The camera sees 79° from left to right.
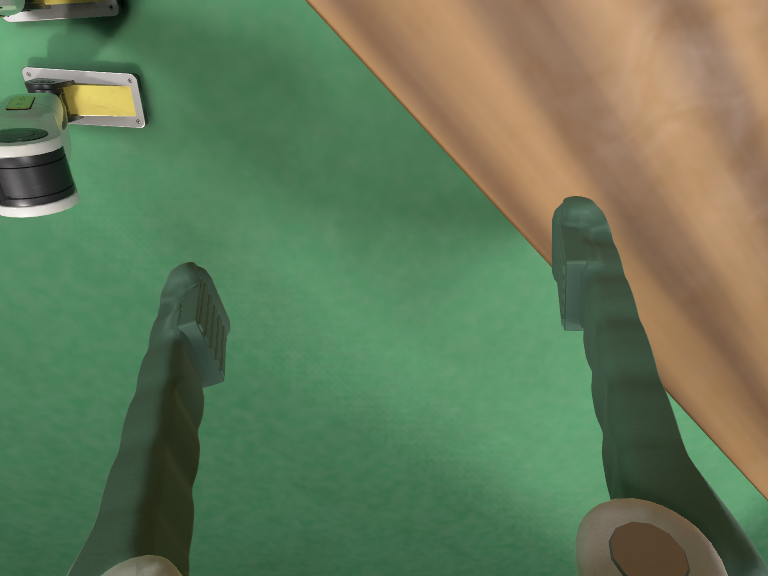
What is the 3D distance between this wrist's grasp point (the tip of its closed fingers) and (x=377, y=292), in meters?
1.073

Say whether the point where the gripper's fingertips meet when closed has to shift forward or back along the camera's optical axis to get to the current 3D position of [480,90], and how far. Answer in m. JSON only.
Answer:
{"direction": "forward", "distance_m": 0.029}

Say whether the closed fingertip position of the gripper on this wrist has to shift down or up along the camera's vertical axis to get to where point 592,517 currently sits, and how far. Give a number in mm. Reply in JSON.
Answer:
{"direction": "down", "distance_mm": 41}

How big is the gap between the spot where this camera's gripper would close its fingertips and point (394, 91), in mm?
84

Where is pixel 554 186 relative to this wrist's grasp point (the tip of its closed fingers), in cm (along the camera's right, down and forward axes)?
(8.5, -4.2, 5.3)

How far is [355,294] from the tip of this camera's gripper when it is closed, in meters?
1.077

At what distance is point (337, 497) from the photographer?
1.708 metres

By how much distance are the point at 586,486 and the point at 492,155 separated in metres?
1.830

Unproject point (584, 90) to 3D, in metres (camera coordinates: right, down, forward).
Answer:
(0.089, -0.088, 0.207)

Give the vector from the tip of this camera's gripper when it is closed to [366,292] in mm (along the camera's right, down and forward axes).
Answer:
(-46, 20, 1072)

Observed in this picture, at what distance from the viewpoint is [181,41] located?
3.045ft

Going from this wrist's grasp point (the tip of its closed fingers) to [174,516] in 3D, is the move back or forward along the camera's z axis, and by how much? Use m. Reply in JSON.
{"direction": "back", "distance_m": 0.080}

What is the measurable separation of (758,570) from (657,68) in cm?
20.6

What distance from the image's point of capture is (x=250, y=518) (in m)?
1.760

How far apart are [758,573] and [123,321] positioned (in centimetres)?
143.6

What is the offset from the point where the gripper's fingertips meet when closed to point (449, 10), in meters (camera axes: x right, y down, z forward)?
(0.028, -0.105, 0.013)

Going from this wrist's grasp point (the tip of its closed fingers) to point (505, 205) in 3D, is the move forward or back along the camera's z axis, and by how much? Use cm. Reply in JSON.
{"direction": "forward", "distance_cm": 5.8}

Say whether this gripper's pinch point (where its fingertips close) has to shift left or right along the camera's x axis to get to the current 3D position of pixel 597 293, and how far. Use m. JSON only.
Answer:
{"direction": "right", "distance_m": 0.056}

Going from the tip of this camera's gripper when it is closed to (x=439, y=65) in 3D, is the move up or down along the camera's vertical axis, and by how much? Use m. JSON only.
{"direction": "up", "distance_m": 0.088}

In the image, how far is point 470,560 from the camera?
1.956 metres
